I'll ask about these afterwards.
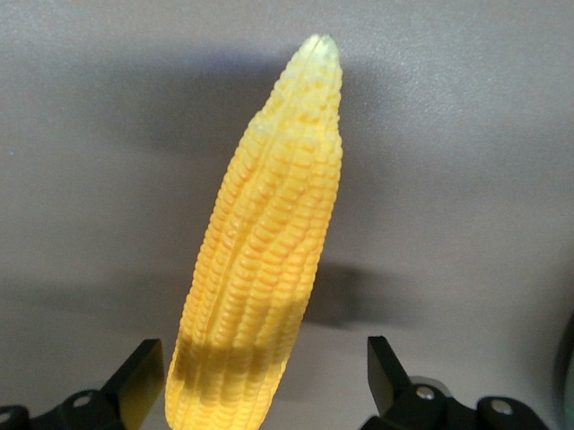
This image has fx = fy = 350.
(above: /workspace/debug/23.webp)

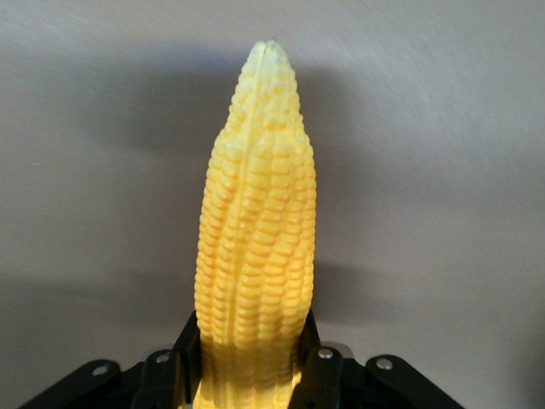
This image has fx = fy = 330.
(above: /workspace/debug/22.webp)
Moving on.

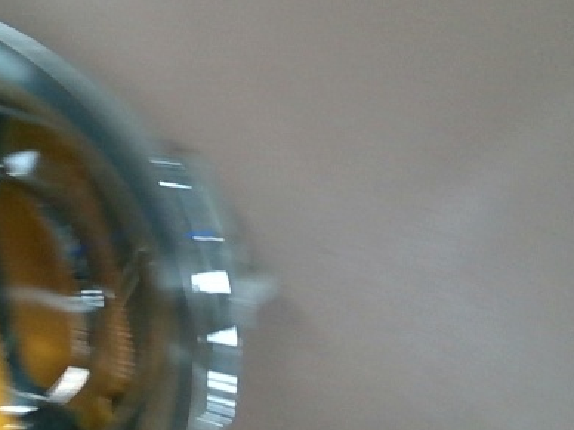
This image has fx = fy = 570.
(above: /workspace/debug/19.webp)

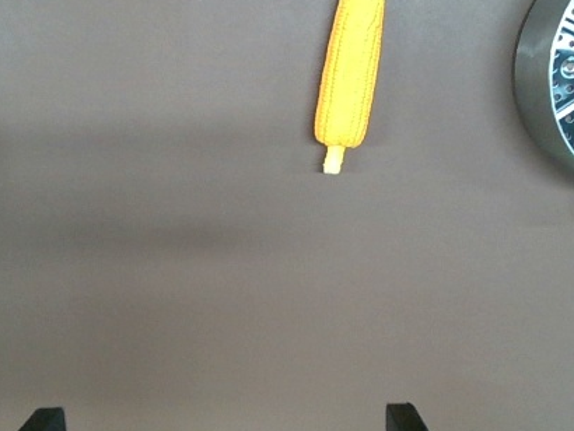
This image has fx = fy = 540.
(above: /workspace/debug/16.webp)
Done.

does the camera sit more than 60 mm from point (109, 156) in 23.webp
yes
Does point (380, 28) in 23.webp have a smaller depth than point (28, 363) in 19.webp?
yes
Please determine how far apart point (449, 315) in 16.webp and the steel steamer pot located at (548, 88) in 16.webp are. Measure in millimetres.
265 mm
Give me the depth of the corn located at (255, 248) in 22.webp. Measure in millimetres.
107 mm
